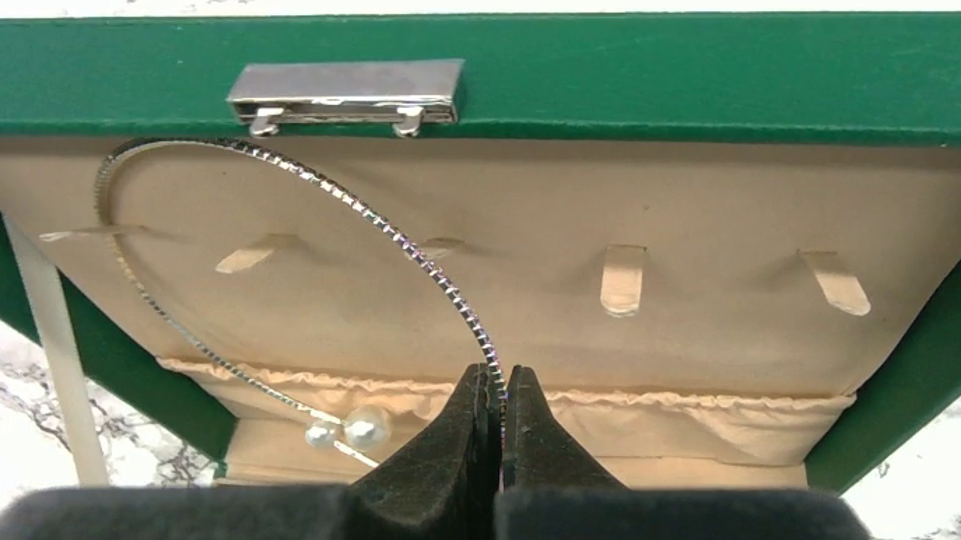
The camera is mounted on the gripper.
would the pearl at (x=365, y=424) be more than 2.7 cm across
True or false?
False.
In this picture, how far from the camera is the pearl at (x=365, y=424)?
19.5 cm, roughly.
